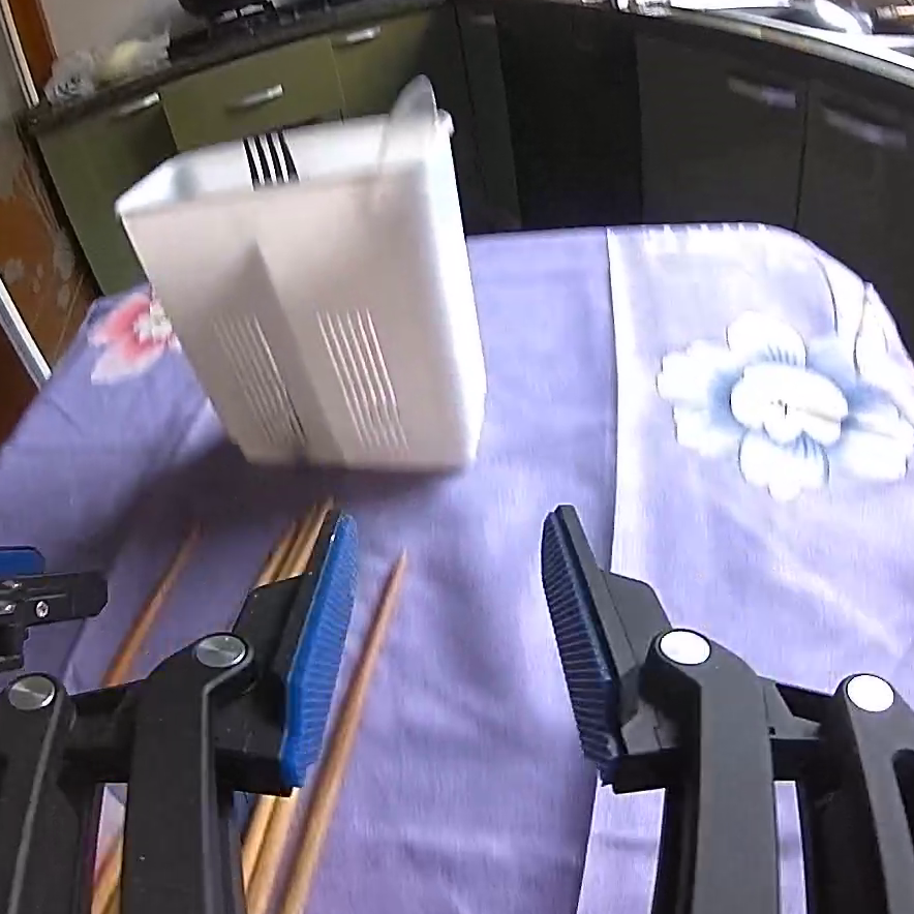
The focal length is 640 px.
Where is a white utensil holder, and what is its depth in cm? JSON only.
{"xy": [322, 306], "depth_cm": 25.7}
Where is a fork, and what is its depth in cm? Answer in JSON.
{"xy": [267, 156], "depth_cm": 27.9}
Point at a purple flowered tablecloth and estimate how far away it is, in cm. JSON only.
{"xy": [758, 574], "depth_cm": 23.4}
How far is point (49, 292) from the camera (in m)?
1.425
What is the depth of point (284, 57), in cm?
150.5
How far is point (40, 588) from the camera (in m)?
0.180
